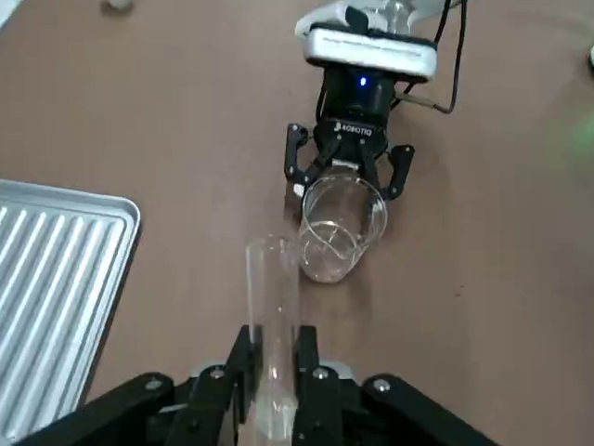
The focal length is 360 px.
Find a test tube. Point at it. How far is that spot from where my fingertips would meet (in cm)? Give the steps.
Where the fingertips would meet: at (279, 345), depth ≈ 15.6 cm
Test tube: at (271, 255), depth ≈ 14.0 cm
Ahead = object depth - fingertip depth = 14.0 - 15.6 = -1.6 cm
Right of the fingertips ≈ -0.2 cm
Down from the fingertips ≈ -4.0 cm
Distance = √(ahead² + right² + down²) = √((-1.6)² + (-0.2)² + (-4.0)²) = 4.3 cm
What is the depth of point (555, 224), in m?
0.471
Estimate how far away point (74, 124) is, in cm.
44.3
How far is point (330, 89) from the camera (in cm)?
38.4
